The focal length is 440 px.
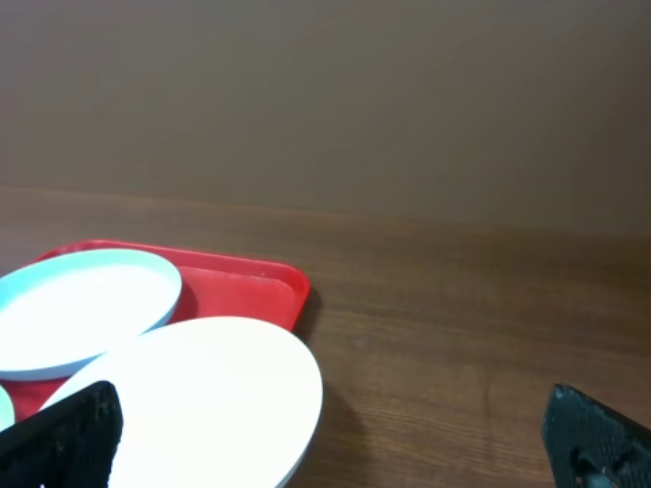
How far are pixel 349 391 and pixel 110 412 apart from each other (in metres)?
0.26

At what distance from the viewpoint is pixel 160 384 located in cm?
32.4

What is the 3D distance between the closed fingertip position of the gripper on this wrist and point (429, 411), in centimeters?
24.7

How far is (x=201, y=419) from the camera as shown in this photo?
30.0cm

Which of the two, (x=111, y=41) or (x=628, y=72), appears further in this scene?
(x=111, y=41)

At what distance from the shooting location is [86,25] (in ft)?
1.89

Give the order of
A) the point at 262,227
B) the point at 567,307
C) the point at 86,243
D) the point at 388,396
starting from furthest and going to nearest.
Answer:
the point at 262,227 → the point at 86,243 → the point at 567,307 → the point at 388,396

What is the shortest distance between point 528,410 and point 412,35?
41.5 cm

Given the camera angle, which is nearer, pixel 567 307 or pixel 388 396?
pixel 388 396

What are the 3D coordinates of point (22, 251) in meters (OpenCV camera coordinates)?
(-0.353, 0.009, 0.514)

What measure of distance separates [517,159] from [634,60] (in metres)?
0.16

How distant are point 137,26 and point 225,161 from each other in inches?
7.95

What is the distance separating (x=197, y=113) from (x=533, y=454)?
54.8cm

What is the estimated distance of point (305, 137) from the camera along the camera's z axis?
591 mm

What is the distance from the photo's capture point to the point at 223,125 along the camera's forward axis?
0.60 meters

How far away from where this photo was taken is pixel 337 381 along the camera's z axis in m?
0.34

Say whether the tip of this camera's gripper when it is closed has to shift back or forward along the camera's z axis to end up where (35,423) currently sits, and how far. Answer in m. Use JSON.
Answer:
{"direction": "back", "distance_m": 0.023}

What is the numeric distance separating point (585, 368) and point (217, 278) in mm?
348

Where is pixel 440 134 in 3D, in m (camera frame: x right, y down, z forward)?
(0.146, -0.139, 0.555)

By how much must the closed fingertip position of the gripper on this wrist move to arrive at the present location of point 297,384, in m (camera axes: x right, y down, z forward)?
(-0.020, 0.063, 0.210)

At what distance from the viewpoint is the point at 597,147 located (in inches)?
20.72

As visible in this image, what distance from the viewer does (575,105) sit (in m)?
0.51

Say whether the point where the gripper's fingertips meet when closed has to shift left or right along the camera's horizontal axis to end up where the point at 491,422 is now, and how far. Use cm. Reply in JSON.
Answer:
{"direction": "right", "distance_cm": 11.5}

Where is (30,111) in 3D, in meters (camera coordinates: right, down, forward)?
(-0.437, -0.196, 0.652)

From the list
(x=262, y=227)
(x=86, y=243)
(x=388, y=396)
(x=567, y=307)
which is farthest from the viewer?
(x=262, y=227)

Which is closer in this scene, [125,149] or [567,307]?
[567,307]

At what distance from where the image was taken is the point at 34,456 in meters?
0.07
